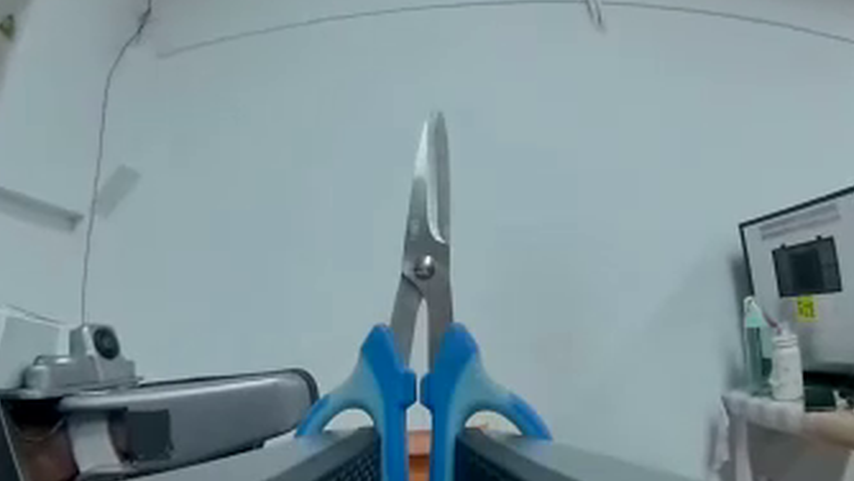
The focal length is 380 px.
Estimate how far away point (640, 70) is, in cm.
118.7
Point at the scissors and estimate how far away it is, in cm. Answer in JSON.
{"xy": [456, 390], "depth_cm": 10.4}
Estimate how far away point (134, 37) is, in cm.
121.2
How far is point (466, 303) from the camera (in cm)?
107.0
